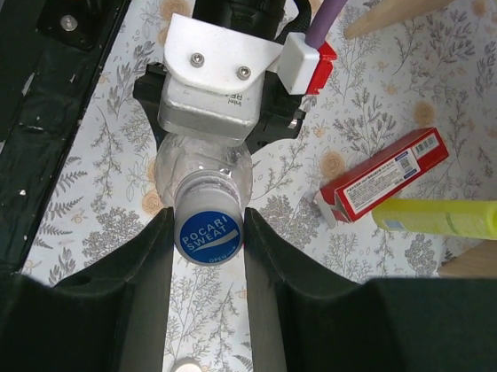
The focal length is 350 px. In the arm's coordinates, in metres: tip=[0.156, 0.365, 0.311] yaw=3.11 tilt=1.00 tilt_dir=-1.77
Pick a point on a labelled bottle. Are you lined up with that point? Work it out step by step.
Labelled bottle: at (204, 177)
Going straight down, the gripper lands at: (210, 216)
Error right in the image ≈ -0.002 m
Error up in the image ≈ 0.018 m
Image right, in the arm's axes = (cos(yaw), sin(yaw)) = (cos(3.11), sin(3.11)) = (-1.000, 0.032)
Image up, in the arm's axes = (-sin(yaw), cos(yaw)) = (-0.032, -1.000)
Move = error right × image right + error up × image up = -0.002 × (-1.000, 0.032) + 0.018 × (-0.032, -1.000) = (0.001, -0.018) m
Target = tip + move = (0.156, 0.365) + (0.001, -0.018) = (0.157, 0.347) m
Distance to move = √(0.001² + (-0.018)²) = 0.018 m
Lined up (within 0.02 m)? 0.018 < 0.02, so yes
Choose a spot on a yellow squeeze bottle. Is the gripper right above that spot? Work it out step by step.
Yellow squeeze bottle: at (468, 219)
Going straight down, the gripper lands at: (210, 216)
Error right in the image ≈ 0.309 m
Error up in the image ≈ -0.007 m
Image right, in the arm's axes = (cos(yaw), sin(yaw)) = (cos(3.11), sin(3.11)) = (-1.000, 0.032)
Image up, in the arm's axes = (-sin(yaw), cos(yaw)) = (-0.032, -1.000)
Move = error right × image right + error up × image up = 0.309 × (-1.000, 0.032) + (-0.007) × (-0.032, -1.000) = (-0.309, 0.017) m
Target = tip + move = (0.156, 0.365) + (-0.309, 0.017) = (-0.153, 0.382) m
Distance to move = √((-0.309)² + 0.017²) = 0.309 m
Lined up (within 0.02 m)? 0.309 ≥ 0.02, so no
